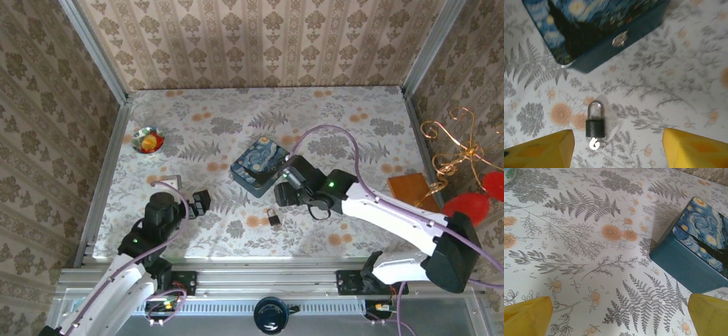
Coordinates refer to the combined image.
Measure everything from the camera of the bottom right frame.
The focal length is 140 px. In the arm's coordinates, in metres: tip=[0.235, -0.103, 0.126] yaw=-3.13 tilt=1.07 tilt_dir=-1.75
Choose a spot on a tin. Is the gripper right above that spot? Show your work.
Tin: at (694, 246)
Where the gripper would land: (592, 322)
Offset right in the picture ≈ 0.138 m
Offset up in the picture ≈ 0.100 m
Picture right, in the arm's axes = (cos(yaw), sin(yaw)) = (cos(-3.13), sin(-3.13)) = (-1.000, -0.012)
Picture up, in the arm's axes = (-sin(yaw), cos(yaw)) = (0.012, -1.000)
Move = offset right × picture right + offset up × picture up = 0.138 × (-1.000, -0.012) + 0.100 × (0.012, -1.000) = (-0.137, -0.102) m
Target = tip + move = (0.235, -0.103) + (-0.137, -0.102) = (0.098, -0.205) m
Length of the move = √((-0.137)² + (-0.102)²) = 0.171 m
Lined up (within 0.02 m)? 0.171 ≥ 0.02, so no
